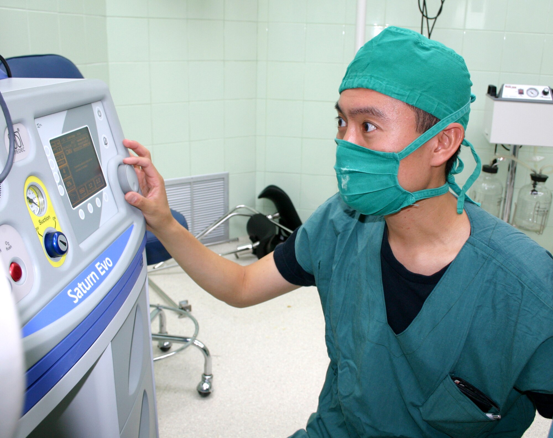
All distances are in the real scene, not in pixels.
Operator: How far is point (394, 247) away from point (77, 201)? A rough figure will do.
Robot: I get 0.6 m.
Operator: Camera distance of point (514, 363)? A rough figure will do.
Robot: Roughly 1.3 m from the viewpoint.
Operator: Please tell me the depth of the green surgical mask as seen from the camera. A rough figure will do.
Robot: It's 1.4 m away.
